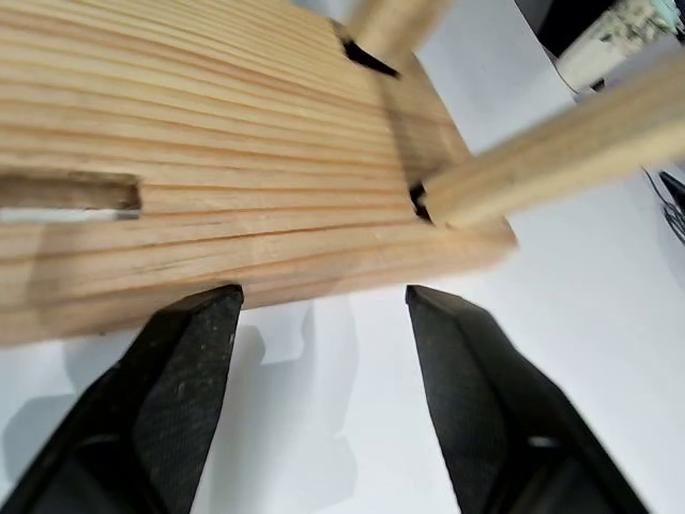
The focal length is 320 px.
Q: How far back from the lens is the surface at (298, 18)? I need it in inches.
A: 6.6 in
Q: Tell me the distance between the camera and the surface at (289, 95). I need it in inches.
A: 5.5 in
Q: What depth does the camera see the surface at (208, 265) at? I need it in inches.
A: 3.7 in
